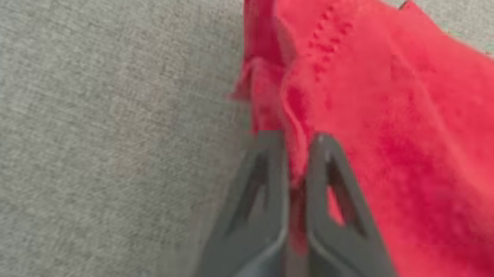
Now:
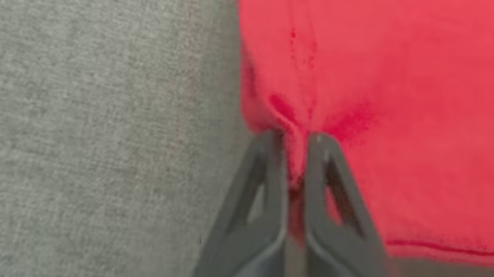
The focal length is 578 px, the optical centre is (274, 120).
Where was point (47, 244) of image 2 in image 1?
out of view
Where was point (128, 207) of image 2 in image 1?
out of view
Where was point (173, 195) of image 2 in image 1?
out of view
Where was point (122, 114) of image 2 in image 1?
out of view
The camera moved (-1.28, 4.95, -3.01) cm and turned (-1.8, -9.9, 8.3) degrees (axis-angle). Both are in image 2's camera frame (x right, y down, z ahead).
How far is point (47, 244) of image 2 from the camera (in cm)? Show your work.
Match in image 1: out of view, so can't triangulate
Estimated depth ≈ 13.9 cm
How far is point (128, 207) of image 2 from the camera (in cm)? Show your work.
Match in image 1: out of view, so can't triangulate
Estimated depth ≈ 14.5 cm
